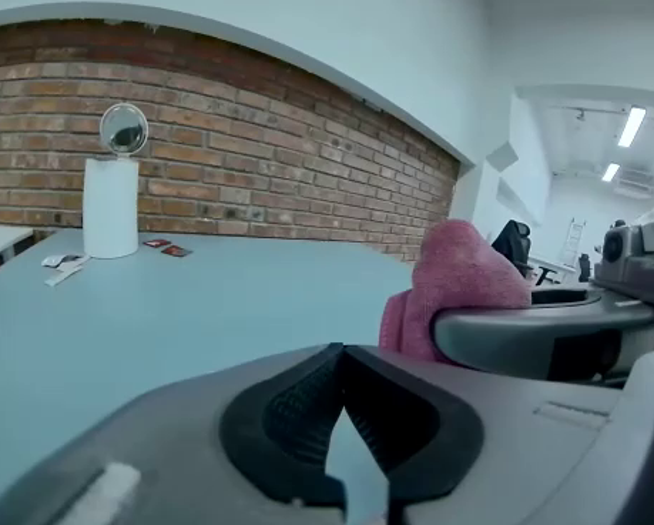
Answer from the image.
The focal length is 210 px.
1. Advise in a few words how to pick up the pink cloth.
Pinch a fold and lift gently.
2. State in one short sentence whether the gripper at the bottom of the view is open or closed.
The gripper's fingertips look closed together.
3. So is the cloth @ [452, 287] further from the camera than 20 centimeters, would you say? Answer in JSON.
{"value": false}
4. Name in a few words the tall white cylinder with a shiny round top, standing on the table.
A paper towel roll on a holder.
